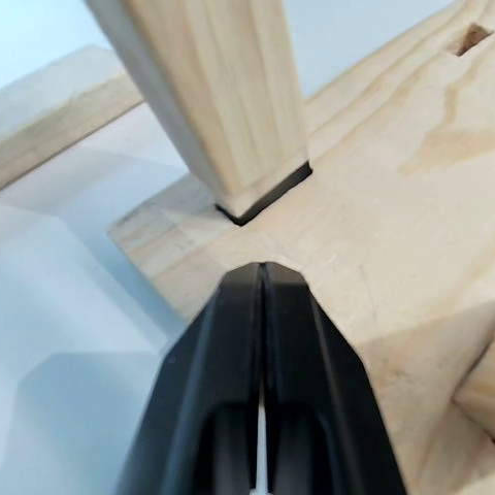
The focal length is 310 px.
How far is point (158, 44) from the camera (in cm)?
6.5
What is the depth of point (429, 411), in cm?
8.3
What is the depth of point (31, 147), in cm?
16.7
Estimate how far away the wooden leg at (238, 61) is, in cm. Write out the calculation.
Actual size ≈ 4.0 cm
Edge pixels: (156, 113), (287, 31)
Size in pixels = √((287 - 156)² + (113 - 31)²) = 155 px
Depth = focal length · actual size / size in pixels = 310 · 4.0 / 155 = 8.0 cm
